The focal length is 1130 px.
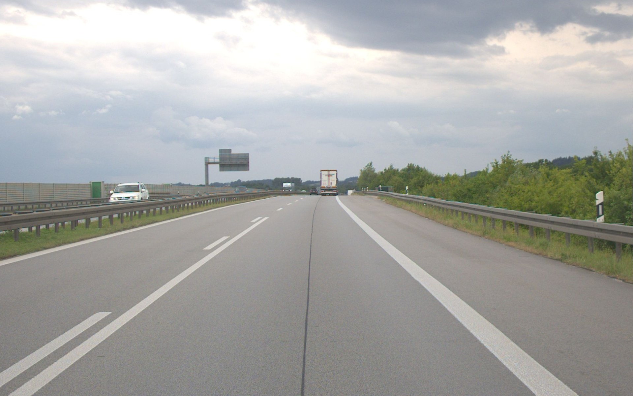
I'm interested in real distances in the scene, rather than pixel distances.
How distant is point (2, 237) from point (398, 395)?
17.4 metres

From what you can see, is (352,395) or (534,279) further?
(534,279)

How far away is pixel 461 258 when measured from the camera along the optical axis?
22.5 meters

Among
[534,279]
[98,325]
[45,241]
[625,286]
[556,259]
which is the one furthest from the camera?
[45,241]

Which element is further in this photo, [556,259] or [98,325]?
[556,259]

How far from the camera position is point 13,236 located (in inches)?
1059

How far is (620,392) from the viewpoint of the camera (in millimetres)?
8260

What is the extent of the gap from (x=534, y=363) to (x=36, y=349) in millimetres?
4377

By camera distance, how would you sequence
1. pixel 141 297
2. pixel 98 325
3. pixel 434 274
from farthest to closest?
pixel 434 274 → pixel 141 297 → pixel 98 325

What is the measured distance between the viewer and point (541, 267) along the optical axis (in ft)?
65.2

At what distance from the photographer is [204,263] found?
2050cm

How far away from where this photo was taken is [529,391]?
27.2ft

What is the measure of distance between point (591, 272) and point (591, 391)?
1074cm

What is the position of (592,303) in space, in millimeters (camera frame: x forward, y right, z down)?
(14075, 3467, 1353)

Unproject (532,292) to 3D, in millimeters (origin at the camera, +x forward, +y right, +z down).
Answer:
(15476, 2987, 1338)

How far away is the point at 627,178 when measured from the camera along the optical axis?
2930cm

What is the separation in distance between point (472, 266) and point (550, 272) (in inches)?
62.2

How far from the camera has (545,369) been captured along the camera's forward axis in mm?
9288

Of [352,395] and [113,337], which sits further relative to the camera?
[113,337]

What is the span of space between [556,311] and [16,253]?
12.5 metres

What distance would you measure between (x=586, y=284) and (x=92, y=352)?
29.6ft

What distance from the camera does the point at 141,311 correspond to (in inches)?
515

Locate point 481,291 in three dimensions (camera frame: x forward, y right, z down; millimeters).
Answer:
(15680, 2322, 1348)
